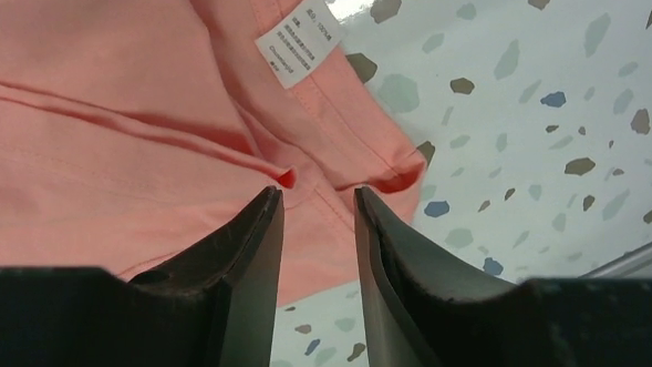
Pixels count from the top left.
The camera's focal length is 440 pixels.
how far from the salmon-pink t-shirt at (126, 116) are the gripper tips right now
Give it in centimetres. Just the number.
8.8

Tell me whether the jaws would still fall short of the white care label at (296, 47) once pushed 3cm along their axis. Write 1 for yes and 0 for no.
1

